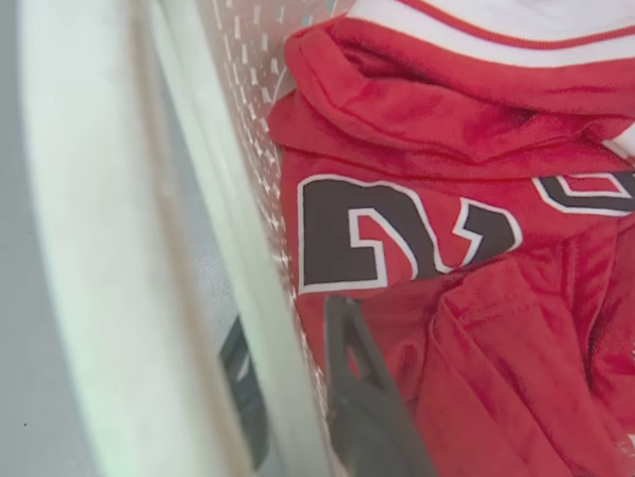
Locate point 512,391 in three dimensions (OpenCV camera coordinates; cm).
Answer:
(7.4, 5.8, 19.7)

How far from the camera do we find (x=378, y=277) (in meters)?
0.204

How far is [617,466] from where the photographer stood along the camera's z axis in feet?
0.619

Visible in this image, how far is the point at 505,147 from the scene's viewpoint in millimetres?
205

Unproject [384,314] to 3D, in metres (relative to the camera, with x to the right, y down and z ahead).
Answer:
(0.026, 0.030, 0.206)

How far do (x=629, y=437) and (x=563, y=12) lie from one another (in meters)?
0.167

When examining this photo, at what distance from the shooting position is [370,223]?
21.0 centimetres

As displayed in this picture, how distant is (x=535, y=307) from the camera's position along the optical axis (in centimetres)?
20.3

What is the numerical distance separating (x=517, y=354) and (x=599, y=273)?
0.153 feet

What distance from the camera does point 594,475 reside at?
0.190m

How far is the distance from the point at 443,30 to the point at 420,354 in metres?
0.126

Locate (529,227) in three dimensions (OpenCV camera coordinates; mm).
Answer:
(84, -4, 209)

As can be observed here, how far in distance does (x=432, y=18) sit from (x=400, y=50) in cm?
1.7

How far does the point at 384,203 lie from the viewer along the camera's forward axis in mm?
213

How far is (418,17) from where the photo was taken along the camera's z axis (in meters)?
0.207

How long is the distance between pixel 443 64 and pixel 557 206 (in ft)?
0.233

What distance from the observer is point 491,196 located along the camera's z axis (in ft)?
0.696

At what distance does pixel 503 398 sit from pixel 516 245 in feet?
0.198
